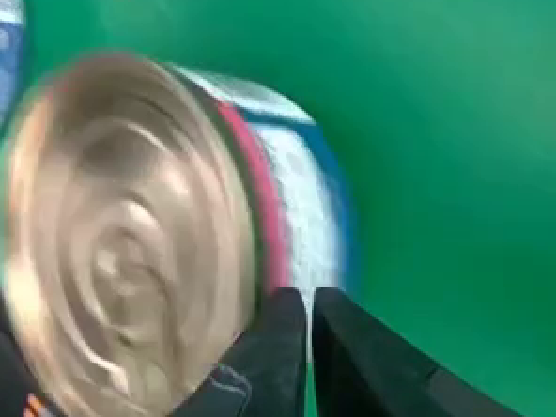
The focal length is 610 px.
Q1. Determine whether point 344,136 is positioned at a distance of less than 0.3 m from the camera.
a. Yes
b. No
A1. a. Yes

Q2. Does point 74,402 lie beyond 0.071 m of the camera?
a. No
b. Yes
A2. b. Yes

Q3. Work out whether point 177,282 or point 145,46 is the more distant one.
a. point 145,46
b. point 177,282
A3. a. point 145,46

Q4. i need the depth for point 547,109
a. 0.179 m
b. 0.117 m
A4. b. 0.117 m

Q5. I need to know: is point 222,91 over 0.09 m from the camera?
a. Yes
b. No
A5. a. Yes

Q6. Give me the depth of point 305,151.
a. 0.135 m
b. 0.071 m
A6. a. 0.135 m

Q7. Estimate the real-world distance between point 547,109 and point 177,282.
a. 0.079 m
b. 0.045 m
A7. a. 0.079 m

